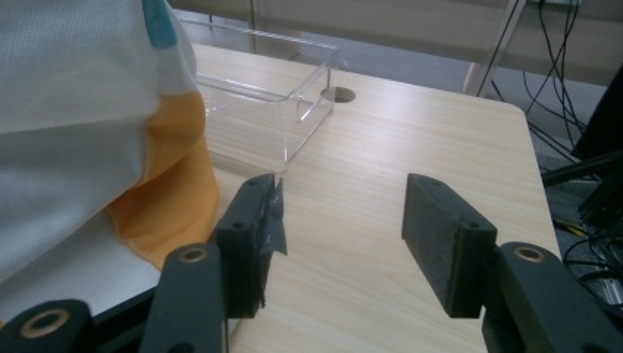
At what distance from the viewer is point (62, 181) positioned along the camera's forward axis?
0.178 meters

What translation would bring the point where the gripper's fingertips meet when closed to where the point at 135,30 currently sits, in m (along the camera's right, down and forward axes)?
(-0.095, -0.079, 0.043)

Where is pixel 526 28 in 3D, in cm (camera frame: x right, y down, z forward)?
(86.2, -59.4, 126.8)

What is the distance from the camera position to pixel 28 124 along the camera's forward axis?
149 mm

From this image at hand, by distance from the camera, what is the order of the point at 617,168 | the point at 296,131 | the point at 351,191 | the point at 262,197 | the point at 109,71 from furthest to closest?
the point at 617,168 > the point at 296,131 > the point at 351,191 > the point at 109,71 > the point at 262,197

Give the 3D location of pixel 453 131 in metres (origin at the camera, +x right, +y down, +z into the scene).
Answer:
(0.176, -0.056, 0.395)

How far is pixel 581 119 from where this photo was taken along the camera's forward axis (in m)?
1.590

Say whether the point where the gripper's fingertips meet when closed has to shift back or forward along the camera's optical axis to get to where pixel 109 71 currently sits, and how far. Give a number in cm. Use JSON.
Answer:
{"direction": "forward", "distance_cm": 4.5}

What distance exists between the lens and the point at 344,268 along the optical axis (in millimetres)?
243

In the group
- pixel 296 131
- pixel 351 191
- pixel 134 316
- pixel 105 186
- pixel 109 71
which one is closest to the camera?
pixel 134 316

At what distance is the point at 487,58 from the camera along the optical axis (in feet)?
4.574

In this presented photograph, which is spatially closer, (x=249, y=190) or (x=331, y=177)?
(x=249, y=190)

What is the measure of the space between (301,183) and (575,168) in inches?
47.31

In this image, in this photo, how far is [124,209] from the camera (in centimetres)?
25.0

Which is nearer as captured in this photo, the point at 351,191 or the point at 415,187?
the point at 415,187

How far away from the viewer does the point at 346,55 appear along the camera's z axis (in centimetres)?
227.0

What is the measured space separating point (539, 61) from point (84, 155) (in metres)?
1.636

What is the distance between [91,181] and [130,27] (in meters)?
0.094

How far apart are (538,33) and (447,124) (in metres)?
1.231

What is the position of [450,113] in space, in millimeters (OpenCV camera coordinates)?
(187, -85, 429)

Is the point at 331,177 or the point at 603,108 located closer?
the point at 331,177

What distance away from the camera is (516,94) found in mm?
1834

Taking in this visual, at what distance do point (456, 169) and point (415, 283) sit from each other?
15.5 cm

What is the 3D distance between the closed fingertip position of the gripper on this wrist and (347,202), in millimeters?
186

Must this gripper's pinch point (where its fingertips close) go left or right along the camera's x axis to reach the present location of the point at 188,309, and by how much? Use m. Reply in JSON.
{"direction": "left", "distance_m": 0.029}

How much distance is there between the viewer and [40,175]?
16.8cm

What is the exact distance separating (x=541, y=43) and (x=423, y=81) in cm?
74.8
